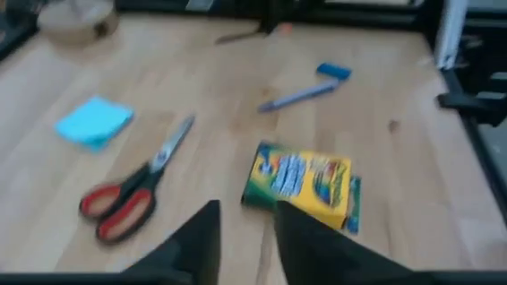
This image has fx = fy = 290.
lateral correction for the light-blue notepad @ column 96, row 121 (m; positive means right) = -0.18
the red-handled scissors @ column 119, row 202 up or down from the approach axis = down
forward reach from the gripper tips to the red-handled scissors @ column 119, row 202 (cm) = 18
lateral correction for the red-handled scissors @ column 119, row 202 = left
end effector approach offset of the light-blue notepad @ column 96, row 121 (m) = 0.29
